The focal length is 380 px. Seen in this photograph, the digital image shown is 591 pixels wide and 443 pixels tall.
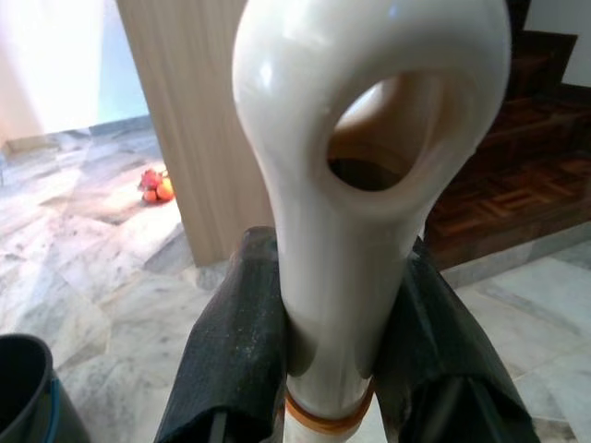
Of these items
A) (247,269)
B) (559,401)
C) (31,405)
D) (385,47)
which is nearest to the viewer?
(385,47)

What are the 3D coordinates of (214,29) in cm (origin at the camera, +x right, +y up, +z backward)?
(-21.4, 48.5, -96.0)

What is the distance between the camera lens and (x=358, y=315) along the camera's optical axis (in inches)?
2.42

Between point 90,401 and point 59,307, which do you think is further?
point 59,307

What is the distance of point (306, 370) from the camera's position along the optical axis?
2.88 inches

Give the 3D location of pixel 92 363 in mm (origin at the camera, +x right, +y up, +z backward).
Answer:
(-557, -388, -1016)

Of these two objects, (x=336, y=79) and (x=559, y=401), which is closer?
(x=336, y=79)

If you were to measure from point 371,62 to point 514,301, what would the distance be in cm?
120.4

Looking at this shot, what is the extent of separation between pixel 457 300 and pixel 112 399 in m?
1.074

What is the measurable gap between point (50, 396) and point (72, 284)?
0.743 metres

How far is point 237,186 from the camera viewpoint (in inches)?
47.90

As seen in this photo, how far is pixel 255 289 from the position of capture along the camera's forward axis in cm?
6.7

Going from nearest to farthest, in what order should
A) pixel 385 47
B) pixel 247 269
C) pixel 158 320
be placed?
pixel 385 47 < pixel 247 269 < pixel 158 320

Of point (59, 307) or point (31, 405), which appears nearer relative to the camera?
point (31, 405)

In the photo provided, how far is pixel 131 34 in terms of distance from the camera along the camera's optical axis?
914 mm

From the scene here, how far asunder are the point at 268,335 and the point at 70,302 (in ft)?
4.620

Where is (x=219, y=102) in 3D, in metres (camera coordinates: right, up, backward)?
(-0.223, 0.328, -1.057)

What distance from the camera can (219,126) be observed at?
3.588 feet

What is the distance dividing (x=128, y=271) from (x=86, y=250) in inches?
10.95

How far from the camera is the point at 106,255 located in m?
1.444

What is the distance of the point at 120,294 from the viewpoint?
123.9cm

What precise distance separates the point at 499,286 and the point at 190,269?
0.996 metres

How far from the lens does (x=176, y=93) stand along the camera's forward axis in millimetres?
1012
